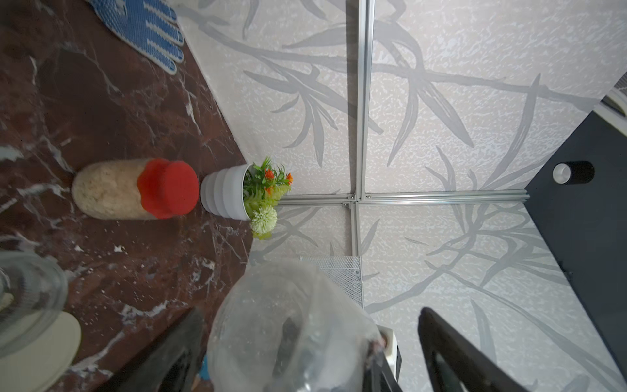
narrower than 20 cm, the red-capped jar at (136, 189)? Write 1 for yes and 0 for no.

1

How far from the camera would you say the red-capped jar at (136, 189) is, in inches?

10.0

